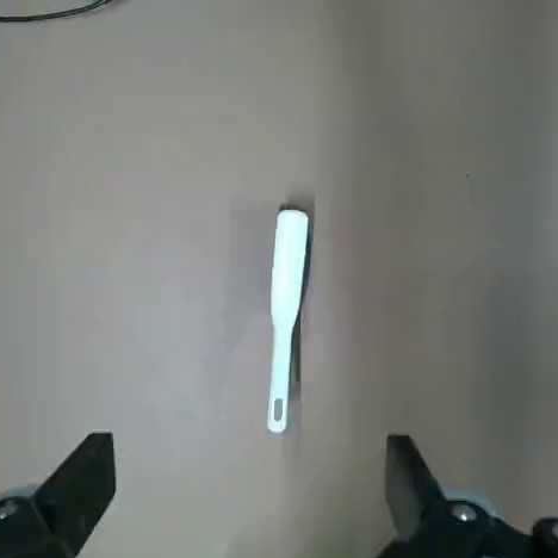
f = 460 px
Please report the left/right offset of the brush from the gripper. Right: 0.6 in.
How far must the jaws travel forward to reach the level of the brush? Roughly 16.8 in.
